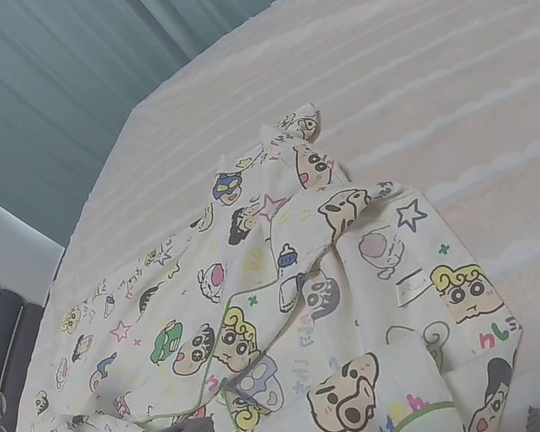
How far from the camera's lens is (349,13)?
59.1cm

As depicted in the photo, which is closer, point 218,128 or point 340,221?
point 340,221

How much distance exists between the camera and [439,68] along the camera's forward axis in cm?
32.4

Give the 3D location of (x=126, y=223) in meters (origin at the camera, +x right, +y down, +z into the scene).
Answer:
(-0.262, 0.010, 0.611)

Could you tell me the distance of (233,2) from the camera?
4.589ft

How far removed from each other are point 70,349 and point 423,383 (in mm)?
542

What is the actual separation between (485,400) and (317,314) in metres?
0.119

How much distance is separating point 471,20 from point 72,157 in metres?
2.117

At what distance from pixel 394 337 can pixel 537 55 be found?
0.308 m

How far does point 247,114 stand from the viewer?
54.9 cm

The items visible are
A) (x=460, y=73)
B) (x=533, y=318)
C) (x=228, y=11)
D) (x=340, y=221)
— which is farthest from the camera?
(x=228, y=11)

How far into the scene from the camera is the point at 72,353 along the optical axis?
47.2 centimetres

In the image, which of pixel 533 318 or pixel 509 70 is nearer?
pixel 533 318

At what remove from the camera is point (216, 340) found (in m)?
0.255

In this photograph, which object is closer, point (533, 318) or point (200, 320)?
point (533, 318)

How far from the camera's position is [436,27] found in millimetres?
387

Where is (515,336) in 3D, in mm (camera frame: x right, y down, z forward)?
(128, 63, 138)

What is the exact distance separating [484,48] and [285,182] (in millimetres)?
267

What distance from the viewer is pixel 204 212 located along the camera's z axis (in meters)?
0.436

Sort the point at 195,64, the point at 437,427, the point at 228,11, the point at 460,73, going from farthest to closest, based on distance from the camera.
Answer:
the point at 228,11
the point at 195,64
the point at 460,73
the point at 437,427

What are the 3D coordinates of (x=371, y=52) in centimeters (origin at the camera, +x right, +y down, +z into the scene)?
(13.2, -23.6, 44.1)

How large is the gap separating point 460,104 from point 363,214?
0.147 meters

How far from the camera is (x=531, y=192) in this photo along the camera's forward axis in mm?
178
